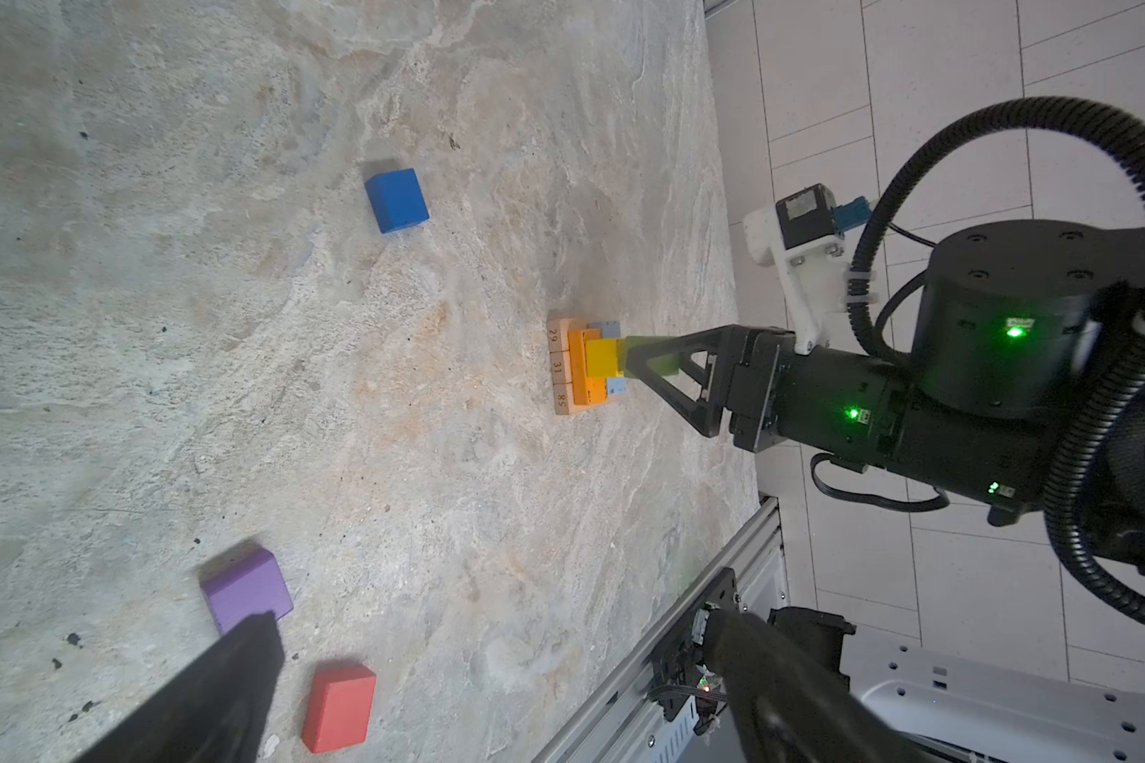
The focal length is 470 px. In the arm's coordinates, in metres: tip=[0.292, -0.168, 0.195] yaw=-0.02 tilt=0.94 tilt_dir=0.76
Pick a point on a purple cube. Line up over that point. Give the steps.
Purple cube: pixel (249, 590)
Spot straight below the gripper: (223, 525)
Error right in the picture ≈ 0.010 m
Error up in the picture ≈ -0.027 m
Picture right, in the arm's axes = (cos(yaw), sin(yaw)) = (cos(-0.02), sin(-0.02)) = (1.000, -0.020)
Picture up, in the arm's axes = (-sin(yaw), cos(yaw)) = (0.020, 1.000)
Move = error right × picture right + error up × picture up = 0.010 × (1.000, -0.020) + (-0.027) × (0.020, 1.000) = (0.009, -0.027) m
Goal = tip + move = (0.292, -0.168) + (0.009, -0.027) = (0.301, -0.195) m
Distance to move = √(0.009² + (-0.027)²) = 0.028 m
Lined up already (within 0.02 m)? 0.028 ≥ 0.02, so no
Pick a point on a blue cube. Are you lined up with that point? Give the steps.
Blue cube: pixel (395, 191)
Spot straight below the gripper: (223, 525)
Error right in the picture ≈ 0.076 m
Error up in the picture ≈ 0.176 m
Picture right, in the arm's axes = (cos(yaw), sin(yaw)) = (cos(-0.02), sin(-0.02)) = (1.000, -0.020)
Picture up, in the arm's axes = (-sin(yaw), cos(yaw)) = (0.020, 1.000)
Move = error right × picture right + error up × picture up = 0.076 × (1.000, -0.020) + 0.176 × (0.020, 1.000) = (0.080, 0.174) m
Goal = tip + move = (0.292, -0.168) + (0.080, 0.174) = (0.372, 0.006) m
Distance to move = √(0.080² + 0.174²) = 0.192 m
Lined up (within 0.02 m)? 0.192 ≥ 0.02, so no
